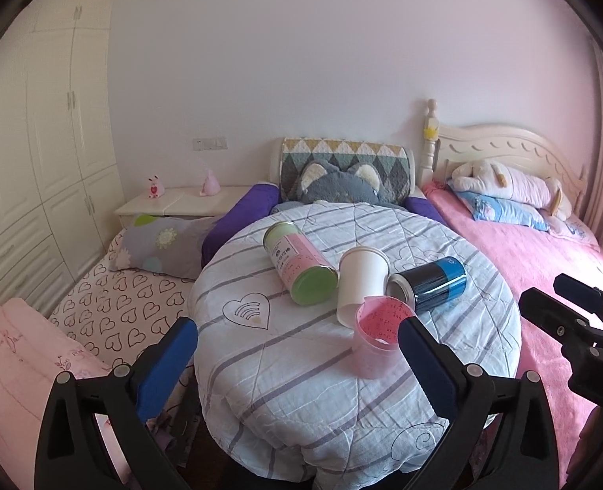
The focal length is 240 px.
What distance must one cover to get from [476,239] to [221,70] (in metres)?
1.57

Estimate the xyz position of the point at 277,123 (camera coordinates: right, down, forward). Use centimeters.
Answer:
(-13.6, -69.6, 126.4)

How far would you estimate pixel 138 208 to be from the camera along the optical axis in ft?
4.23

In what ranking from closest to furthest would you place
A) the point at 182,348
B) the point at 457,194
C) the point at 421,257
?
the point at 182,348, the point at 421,257, the point at 457,194

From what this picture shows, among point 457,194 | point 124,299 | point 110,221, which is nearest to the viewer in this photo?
point 124,299

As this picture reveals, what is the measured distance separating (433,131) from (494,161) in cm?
41.5

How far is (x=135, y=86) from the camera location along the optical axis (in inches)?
46.13

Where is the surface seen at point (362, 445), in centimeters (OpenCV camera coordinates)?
(5.9, 18.8, 16.6)

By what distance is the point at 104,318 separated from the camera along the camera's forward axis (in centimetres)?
75.8

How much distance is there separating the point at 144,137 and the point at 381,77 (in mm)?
1623

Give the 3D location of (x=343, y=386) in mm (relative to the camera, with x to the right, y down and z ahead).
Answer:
(44, 146, 217)

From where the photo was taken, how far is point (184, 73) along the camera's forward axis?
1.13 m

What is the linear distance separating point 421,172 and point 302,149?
2.240 ft

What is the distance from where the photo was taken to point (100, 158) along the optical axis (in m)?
1.31

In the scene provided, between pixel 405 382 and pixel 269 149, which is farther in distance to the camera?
pixel 269 149

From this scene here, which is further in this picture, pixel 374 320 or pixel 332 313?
pixel 332 313

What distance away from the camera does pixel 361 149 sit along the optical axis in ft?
3.81

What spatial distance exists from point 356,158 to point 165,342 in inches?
47.42

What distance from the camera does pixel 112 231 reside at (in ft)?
5.11

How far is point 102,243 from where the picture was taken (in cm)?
145.4

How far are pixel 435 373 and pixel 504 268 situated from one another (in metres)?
0.84

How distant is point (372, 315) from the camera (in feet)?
0.80

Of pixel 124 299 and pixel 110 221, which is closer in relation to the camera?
pixel 124 299
